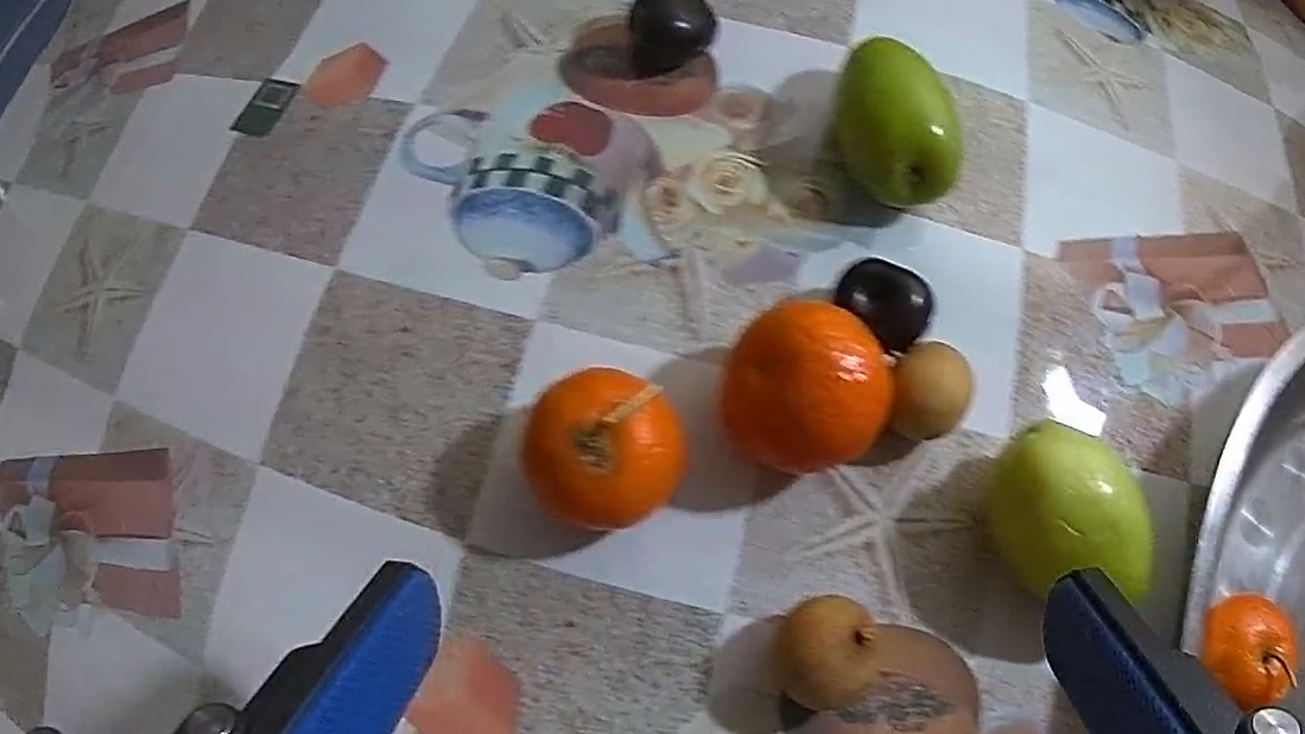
(1) With the gripper at the image centre, which of its sides is less likely to bump the green apple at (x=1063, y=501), left or right?
Solution: left
(2) Suppose the green apple moved straight down the image without any sideways drift. Would it end up in the left half of the frame?
Solution: no
